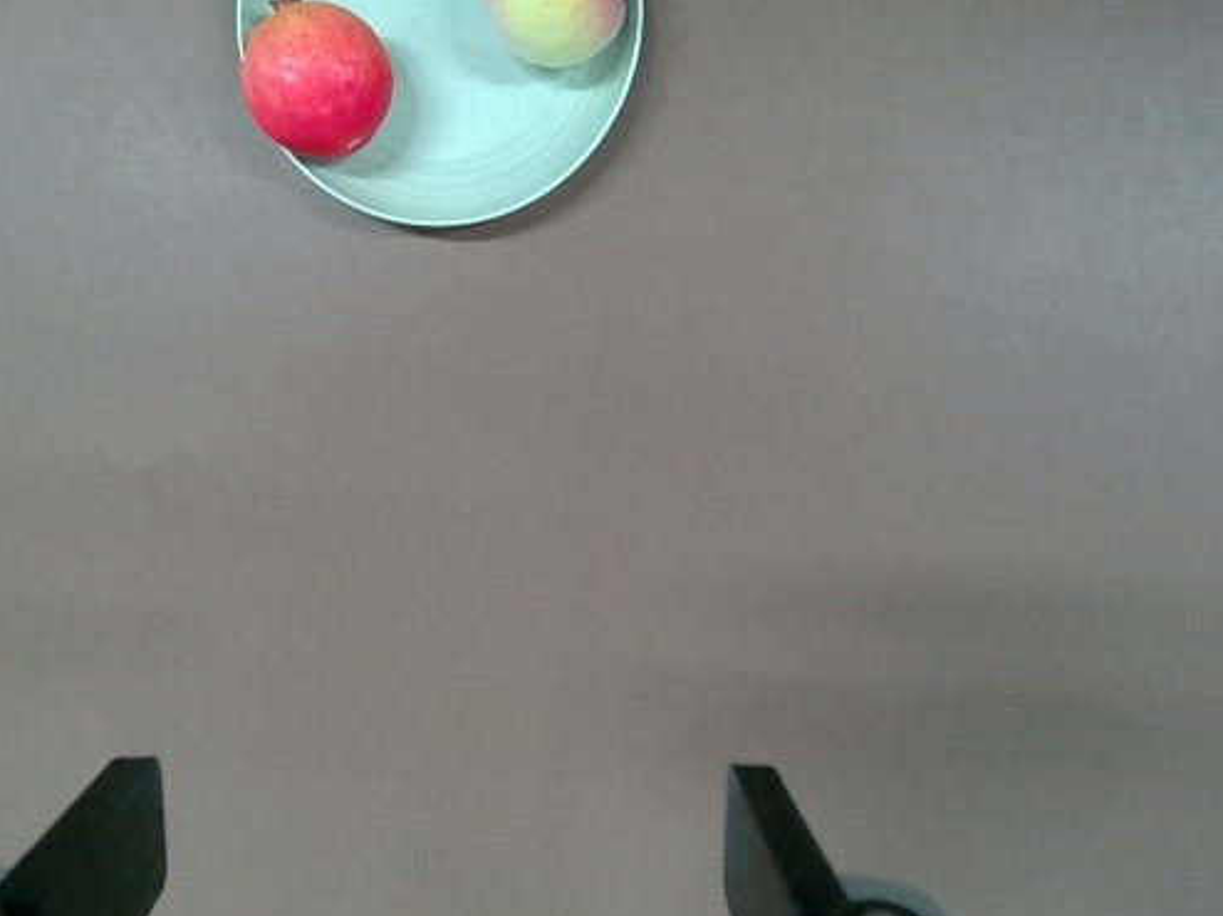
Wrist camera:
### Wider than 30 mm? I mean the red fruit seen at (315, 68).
Yes.

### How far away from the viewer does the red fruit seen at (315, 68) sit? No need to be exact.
49 cm.

